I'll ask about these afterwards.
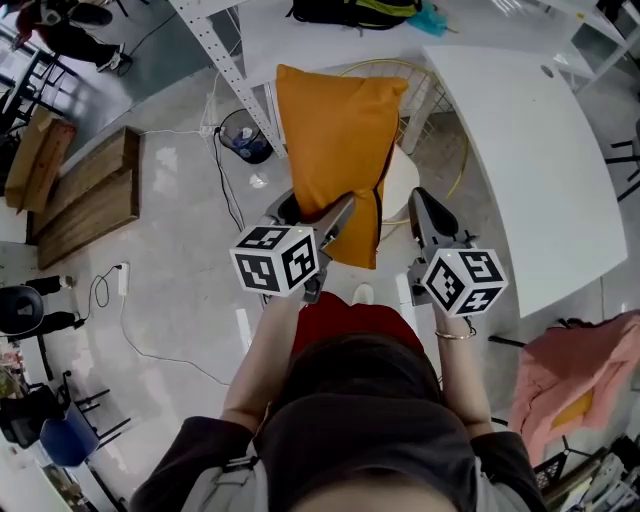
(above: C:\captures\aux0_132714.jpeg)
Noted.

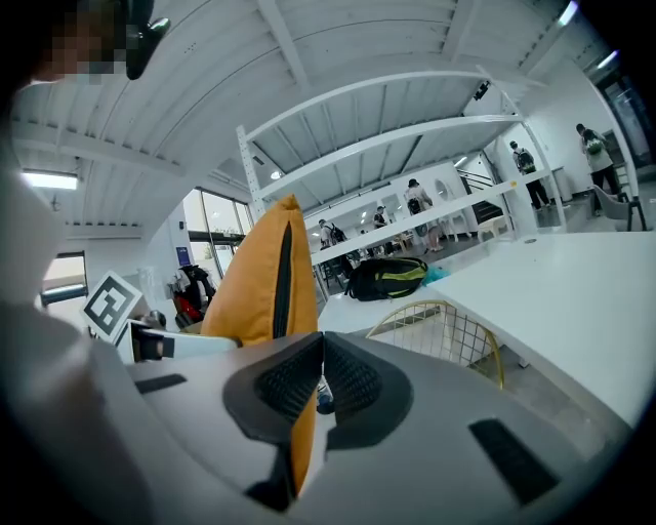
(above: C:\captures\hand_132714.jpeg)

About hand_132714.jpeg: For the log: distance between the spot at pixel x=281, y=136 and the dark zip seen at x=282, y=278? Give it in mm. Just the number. 1051
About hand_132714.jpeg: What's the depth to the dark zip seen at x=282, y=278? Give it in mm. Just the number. 152
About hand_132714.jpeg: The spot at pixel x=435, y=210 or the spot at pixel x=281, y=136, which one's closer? spot at pixel x=435, y=210
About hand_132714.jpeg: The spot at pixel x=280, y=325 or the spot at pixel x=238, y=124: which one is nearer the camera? spot at pixel x=280, y=325
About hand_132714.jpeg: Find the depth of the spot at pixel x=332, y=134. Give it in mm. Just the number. 957
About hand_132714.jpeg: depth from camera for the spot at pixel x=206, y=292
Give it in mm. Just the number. 2906
